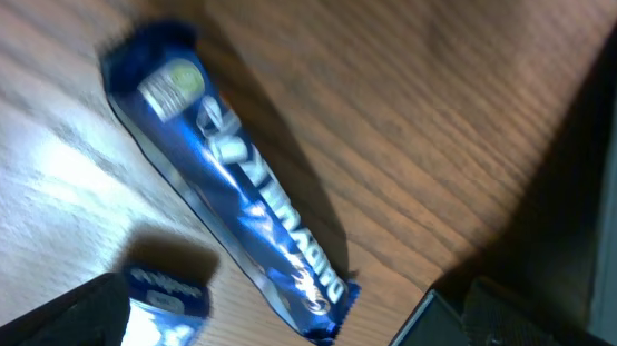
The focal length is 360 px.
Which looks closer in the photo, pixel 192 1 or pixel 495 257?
pixel 192 1

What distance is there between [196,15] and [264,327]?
0.477ft

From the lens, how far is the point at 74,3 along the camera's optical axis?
0.360 feet

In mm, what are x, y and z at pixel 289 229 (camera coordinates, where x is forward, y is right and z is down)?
(130, -7, 20)

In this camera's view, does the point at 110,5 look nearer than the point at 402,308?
Yes

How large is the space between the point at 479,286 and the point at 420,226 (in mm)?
93

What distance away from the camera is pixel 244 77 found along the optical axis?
13.3 cm

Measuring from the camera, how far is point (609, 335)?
0.452ft

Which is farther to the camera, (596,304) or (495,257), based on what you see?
(495,257)

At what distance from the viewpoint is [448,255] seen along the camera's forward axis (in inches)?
7.72

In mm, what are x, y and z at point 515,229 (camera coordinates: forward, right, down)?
(203, 113, 31)

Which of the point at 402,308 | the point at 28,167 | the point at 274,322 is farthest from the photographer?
the point at 402,308

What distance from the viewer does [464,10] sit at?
0.482ft

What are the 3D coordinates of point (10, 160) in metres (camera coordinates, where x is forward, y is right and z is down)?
(0.121, -0.104, -0.004)

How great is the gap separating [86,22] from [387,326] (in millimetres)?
200

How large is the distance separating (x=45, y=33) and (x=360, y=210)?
0.453 feet

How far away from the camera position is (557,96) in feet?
0.58

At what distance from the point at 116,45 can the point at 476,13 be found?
138mm

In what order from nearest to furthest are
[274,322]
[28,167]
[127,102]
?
[127,102]
[28,167]
[274,322]

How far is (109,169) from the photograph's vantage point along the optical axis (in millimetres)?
131

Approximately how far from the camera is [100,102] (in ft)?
0.40

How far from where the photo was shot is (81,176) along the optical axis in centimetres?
12.9
